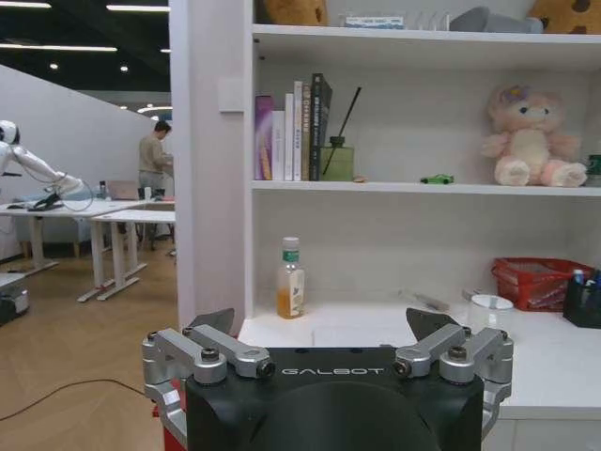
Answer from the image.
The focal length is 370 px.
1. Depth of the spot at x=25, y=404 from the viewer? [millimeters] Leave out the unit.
1773
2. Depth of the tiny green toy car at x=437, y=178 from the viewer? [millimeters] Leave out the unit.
939
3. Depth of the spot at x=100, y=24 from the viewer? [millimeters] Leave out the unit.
5029
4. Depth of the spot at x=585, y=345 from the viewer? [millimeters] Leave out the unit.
832
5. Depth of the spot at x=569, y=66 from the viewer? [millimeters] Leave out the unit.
1009
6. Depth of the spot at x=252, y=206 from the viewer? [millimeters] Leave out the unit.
892
